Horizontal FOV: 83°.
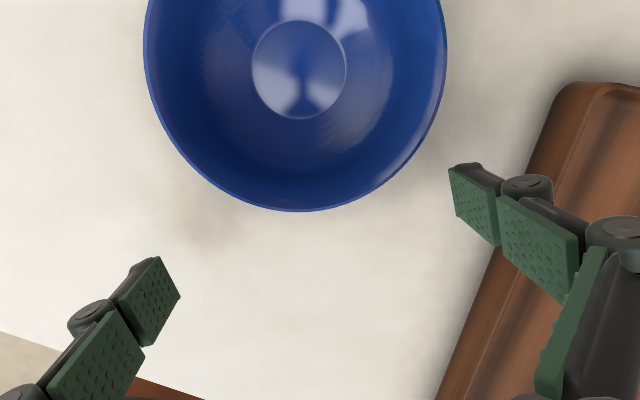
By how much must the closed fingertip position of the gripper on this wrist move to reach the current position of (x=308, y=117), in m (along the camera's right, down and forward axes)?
(0.000, -0.057, 0.005)

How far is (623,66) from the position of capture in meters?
0.180

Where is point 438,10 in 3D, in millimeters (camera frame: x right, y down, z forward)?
(41, -66, 125)

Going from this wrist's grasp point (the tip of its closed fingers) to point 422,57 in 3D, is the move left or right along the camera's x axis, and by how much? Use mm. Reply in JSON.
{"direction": "right", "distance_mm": 45}

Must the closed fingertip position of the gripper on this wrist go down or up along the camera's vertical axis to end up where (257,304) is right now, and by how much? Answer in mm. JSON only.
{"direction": "down", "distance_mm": 47}

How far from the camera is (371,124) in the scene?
0.548 ft

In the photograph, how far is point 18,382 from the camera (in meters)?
1.170

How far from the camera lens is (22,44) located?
6.44 inches

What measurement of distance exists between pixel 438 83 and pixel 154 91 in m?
0.104

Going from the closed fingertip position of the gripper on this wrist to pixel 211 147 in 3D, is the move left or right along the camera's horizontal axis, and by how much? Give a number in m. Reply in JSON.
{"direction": "left", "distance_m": 0.040}

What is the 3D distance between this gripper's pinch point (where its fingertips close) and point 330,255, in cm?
4.4

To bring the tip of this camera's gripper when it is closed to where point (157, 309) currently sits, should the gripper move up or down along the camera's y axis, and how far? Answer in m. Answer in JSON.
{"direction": "down", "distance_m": 0.030}

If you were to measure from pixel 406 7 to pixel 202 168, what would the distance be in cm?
10.0

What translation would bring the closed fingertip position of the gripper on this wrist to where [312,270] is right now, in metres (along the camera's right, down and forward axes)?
(0.001, 0.025, 0.042)

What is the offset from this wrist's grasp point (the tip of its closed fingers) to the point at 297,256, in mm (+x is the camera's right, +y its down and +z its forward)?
(-7, 16, 38)

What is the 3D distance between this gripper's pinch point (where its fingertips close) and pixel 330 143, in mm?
45

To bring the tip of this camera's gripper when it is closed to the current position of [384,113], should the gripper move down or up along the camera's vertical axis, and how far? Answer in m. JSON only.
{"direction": "up", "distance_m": 0.056}

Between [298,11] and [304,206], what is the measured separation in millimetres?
86

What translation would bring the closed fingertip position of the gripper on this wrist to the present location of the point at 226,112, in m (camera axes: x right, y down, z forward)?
(-0.037, -0.056, -0.005)

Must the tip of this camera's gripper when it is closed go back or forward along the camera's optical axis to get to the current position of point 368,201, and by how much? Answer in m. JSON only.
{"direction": "forward", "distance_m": 0.029}
